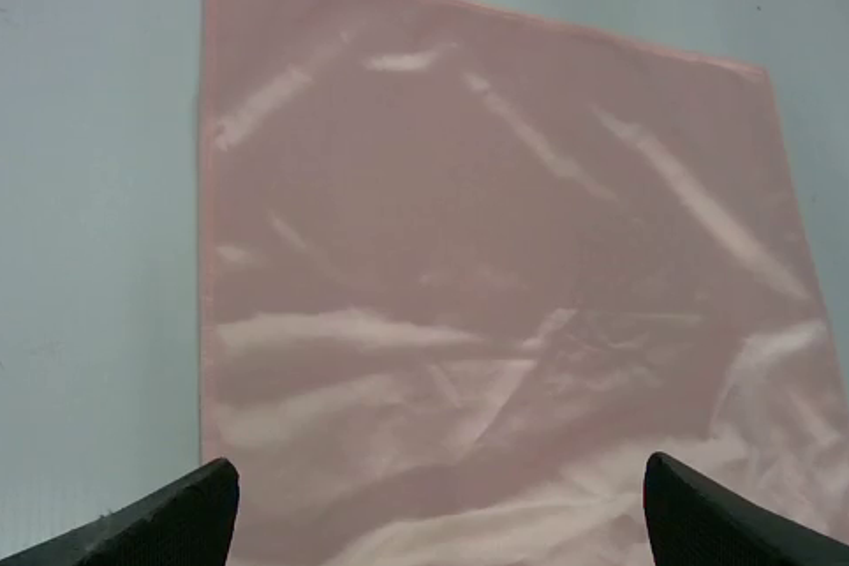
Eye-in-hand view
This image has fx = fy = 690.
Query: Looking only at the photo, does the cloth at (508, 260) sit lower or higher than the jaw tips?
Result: Higher
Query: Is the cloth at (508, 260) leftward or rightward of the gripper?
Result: Right
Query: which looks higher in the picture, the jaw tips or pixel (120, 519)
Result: The jaw tips
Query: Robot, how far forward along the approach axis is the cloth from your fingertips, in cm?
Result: About 27 cm
